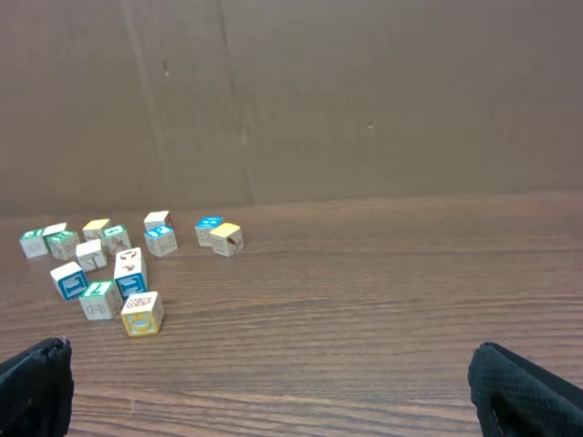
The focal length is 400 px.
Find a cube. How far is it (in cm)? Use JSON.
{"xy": [100, 299], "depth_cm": 41.0}
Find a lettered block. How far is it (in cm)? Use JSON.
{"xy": [159, 237], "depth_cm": 52.2}
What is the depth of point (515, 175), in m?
0.568
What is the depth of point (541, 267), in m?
0.407
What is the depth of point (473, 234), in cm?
48.4
